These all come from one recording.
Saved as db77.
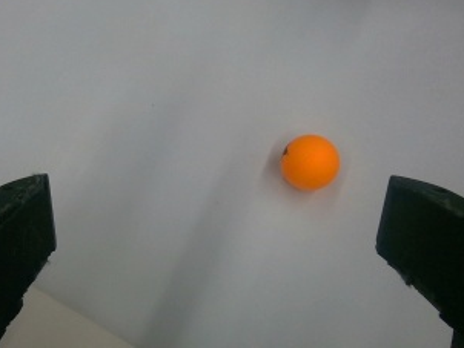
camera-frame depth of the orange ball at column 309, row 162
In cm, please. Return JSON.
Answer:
{"value_cm": 23}
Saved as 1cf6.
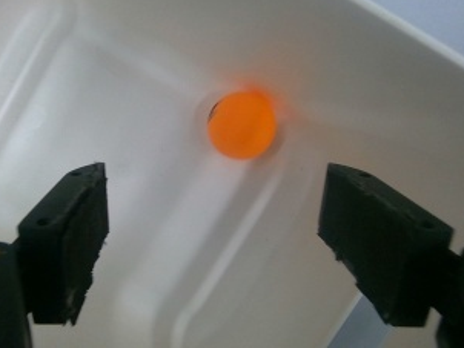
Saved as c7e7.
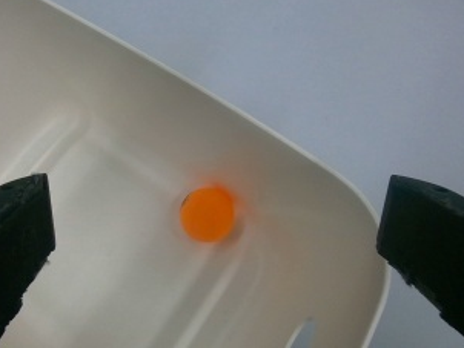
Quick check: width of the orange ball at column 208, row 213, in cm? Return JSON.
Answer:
{"value_cm": 4}
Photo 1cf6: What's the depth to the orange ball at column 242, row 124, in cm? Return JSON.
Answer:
{"value_cm": 20}
